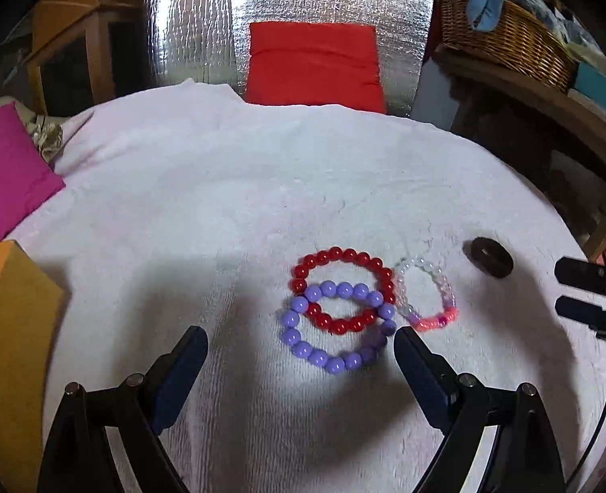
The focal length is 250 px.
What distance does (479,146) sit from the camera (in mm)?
456

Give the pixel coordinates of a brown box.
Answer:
[13,327]

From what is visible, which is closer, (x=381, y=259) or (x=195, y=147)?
(x=381, y=259)

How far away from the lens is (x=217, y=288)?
0.146 m

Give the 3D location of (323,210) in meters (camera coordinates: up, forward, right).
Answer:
(0.030, 0.200, 0.017)

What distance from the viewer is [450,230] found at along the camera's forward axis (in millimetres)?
197

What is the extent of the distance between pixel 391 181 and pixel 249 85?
21.72 inches

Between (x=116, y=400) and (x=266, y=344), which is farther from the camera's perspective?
(x=266, y=344)

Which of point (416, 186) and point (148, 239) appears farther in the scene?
point (416, 186)

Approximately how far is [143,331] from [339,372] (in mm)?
117

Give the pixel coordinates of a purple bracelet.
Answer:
(299,349)

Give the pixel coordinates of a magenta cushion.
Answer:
[6, 170]

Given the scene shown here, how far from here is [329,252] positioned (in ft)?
0.537

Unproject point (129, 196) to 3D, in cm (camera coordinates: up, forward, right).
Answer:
(5.9, 22.0, -19.1)

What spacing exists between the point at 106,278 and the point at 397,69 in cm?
97.7

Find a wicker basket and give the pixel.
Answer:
(508,28)

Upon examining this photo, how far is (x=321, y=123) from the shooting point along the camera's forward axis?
0.380 metres

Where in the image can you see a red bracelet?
(341, 256)

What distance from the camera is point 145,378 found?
0.209 ft

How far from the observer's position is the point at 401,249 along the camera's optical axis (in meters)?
0.174

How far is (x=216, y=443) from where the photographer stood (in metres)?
0.083

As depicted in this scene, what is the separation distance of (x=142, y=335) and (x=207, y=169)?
0.192 m

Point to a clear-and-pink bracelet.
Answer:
(439, 320)
